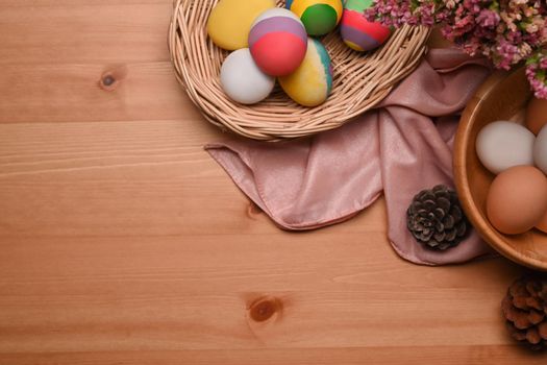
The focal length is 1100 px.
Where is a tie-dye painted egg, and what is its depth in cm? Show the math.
Position in the image: (311, 77)
Endpoints: (300, 103), (322, 45)
Size in the image = √((322 − 300)² + (103 − 45)²) = 62 px
Real size ≈ 5.4 cm
Depth = focal length × real size ÷ size in the image = 1100 × 5.4 ÷ 62 = 95.8 cm
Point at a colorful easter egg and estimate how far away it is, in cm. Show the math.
Position in the image: (278, 42)
Endpoints: (276, 8), (279, 75)
Size in the image = √((279 − 276)² + (75 − 8)²) = 67 px
Real size ≈ 5.7 cm
Depth = focal length × real size ÷ size in the image = 1100 × 5.7 ÷ 67 = 93.6 cm
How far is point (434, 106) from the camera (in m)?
0.988
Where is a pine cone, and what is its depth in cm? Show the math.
Position in the image: (437, 218)
Endpoints: (421, 191), (453, 246)
Size in the image = √((453 − 421)² + (246 − 191)²) = 64 px
Real size ≈ 5.6 cm
Depth = focal length × real size ÷ size in the image = 1100 × 5.6 ÷ 64 = 96.2 cm
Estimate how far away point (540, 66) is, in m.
0.810
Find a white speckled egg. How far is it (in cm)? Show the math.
Position in the image: (504, 146)
Endpoints: (476, 148), (532, 144)
Size in the image = √((532 − 476)² + (148 − 144)²) = 56 px
Real size ≈ 4.8 cm
Depth = focal length × real size ÷ size in the image = 1100 × 4.8 ÷ 56 = 94.3 cm
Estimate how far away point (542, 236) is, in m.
0.949
